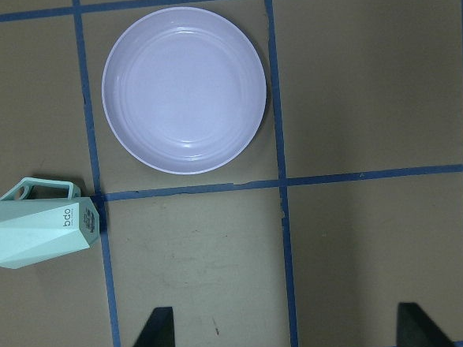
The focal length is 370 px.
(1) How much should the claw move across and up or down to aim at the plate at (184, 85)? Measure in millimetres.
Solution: left: 103 millimeters, up: 144 millimeters
